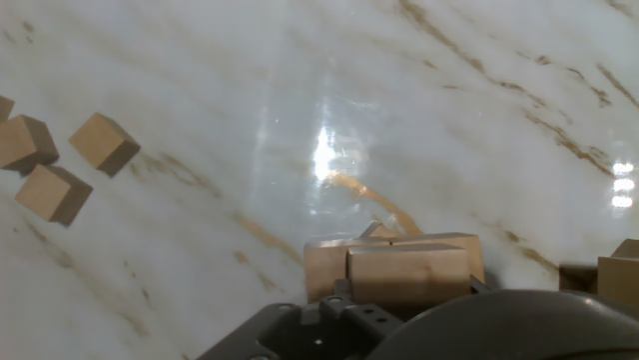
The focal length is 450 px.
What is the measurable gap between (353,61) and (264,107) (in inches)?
3.16

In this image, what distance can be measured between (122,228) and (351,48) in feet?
0.746

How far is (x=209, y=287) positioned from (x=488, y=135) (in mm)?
246

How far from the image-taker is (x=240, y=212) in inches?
13.75

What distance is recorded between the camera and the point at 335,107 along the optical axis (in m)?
0.357

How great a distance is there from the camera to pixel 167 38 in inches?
14.20

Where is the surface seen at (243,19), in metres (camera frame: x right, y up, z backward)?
(-0.066, 0.130, -0.363)

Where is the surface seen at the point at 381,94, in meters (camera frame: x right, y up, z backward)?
(0.044, 0.069, -0.358)

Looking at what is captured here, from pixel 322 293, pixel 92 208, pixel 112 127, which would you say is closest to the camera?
pixel 322 293

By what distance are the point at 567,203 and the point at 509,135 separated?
2.69 inches

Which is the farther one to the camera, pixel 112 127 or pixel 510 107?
pixel 510 107

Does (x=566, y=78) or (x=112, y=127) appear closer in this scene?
(x=112, y=127)

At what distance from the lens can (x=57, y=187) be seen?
321 mm

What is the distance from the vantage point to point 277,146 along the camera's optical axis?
0.354 m

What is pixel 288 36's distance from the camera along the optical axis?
36.2 cm

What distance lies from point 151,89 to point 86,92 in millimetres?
51

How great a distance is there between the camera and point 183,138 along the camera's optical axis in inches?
13.93

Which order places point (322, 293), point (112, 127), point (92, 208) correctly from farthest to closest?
point (92, 208)
point (112, 127)
point (322, 293)

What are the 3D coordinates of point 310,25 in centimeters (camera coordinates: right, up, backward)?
(-1.3, 12.5, -36.3)

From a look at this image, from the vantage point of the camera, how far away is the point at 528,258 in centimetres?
34.7

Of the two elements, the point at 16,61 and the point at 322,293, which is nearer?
the point at 322,293

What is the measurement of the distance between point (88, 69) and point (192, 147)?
0.104 m

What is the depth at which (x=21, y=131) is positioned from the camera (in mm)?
325
